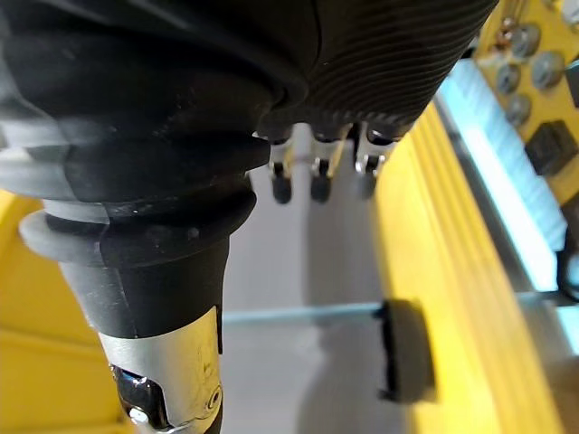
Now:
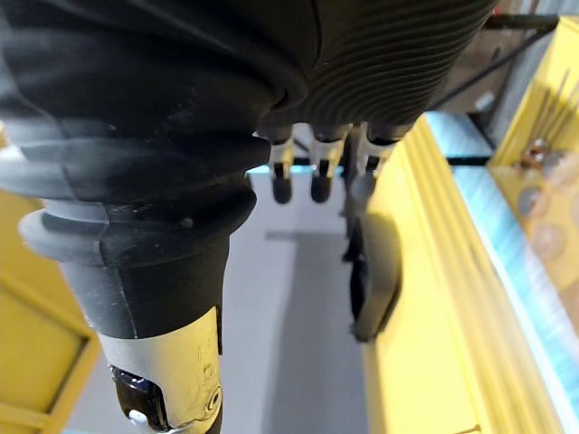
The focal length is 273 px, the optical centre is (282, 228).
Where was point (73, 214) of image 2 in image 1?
on the gripper
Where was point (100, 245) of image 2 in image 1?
on the gripper
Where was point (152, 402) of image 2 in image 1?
on the gripper
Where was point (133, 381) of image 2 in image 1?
on the gripper
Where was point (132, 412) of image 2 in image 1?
on the gripper
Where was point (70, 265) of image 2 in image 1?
on the gripper
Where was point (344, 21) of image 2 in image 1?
on the gripper
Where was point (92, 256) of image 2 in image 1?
on the gripper
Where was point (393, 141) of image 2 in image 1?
on the gripper
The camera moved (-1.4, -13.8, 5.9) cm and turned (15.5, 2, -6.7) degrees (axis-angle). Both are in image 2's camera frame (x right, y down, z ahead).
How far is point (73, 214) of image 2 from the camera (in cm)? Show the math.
Same point in image 1: it moves with the camera, so can't triangulate
Estimated depth ≈ 6.0 cm
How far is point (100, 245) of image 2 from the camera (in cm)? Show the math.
Same point in image 1: it moves with the camera, so can't triangulate
Estimated depth ≈ 6.0 cm
